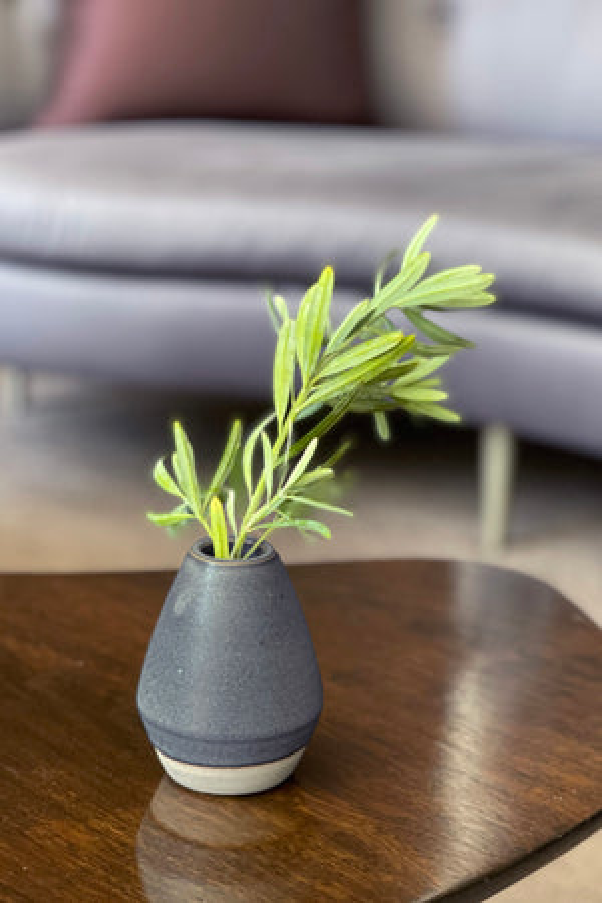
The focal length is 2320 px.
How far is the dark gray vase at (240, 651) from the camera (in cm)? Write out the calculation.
Edge pixels: (205, 539), (205, 794)
Physical size ~ 11.4 cm
Size in pixels = 794 - 539 = 255 px
Depth = focal length * physical size / size in pixels = 2320 * 11.4 / 255 = 103.7 cm
